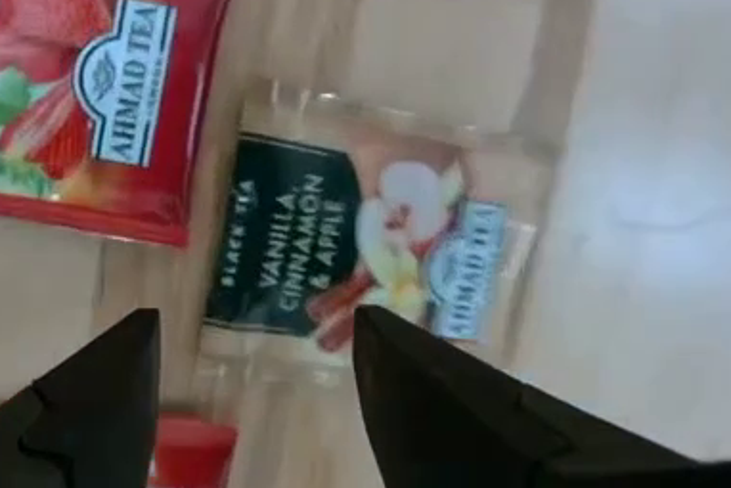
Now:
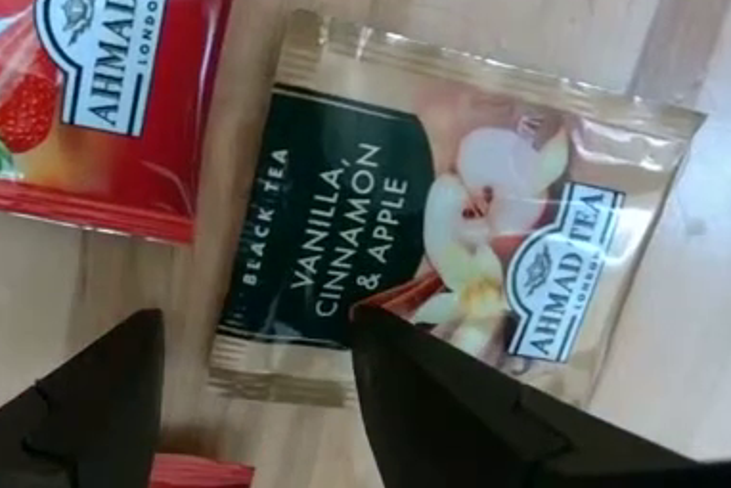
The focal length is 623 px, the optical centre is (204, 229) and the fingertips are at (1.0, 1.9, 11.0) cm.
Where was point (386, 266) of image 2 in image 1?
[332, 268]
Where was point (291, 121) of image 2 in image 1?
[254, 159]
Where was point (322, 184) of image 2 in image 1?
[279, 206]
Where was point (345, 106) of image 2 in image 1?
[293, 147]
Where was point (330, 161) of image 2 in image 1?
[284, 189]
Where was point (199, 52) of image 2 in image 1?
[191, 106]
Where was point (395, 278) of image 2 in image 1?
[339, 278]
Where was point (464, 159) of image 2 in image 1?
[384, 185]
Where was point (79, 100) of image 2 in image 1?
[103, 140]
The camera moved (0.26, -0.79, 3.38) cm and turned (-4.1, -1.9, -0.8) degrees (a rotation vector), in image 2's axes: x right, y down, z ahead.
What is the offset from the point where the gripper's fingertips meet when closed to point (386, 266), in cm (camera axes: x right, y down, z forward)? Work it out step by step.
In image 1: (332, 268)
Lens distortion: small
With the camera's turn undone = (332, 268) rotated by (4.1, 1.9, 0.8) degrees = (353, 225)
Disparity in y = 225 - 266 = -41 px
Pixels from centre = 225 - 229 = -4 px
Depth = (focal length * move down - pixels from centre * move ahead) / disparity = (623 * (-0.79) - (-4) * 3.38) / (-41) = (-492.17 - (-13.52)) / (-41) = -478.65 / (-41) = 11.7 cm
Right of the camera = (x - centre x) * depth / focal length = (386 - 204) * 11.7 / 623 = 3.4 cm
Down from the camera = (y - centre y) * depth / focal length = (266 - 229) * 11.7 / 623 = 0.7 cm
Offset = (right, down, depth) - fingertips = (3.4, 0.7, 11.7) - (1.0, 1.9, 11.0) = (2.4, -1.2, 0.7) cm
Between the fingers? maybe
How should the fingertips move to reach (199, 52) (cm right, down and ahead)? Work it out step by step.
In image 1: (191, 106)
Lens distortion: small, but the point shifts too little to triangulate reliably
Depth by eye ~ 9.5 cm
Right of the camera = (x - centre x) * depth / focal length = (199 - 204) * 9.5 / 623 = -0.1 cm
Down from the camera = (y - centre y) * depth / focal length = (52 - 229) * 9.5 / 623 = -2.7 cm
Offset = (right, down, depth) - fingertips = (-0.1, -2.7, 9.5) - (1.0, 1.9, 11.0) = (-1.1, -4.6, -1.5) cm
Between the fingers? no
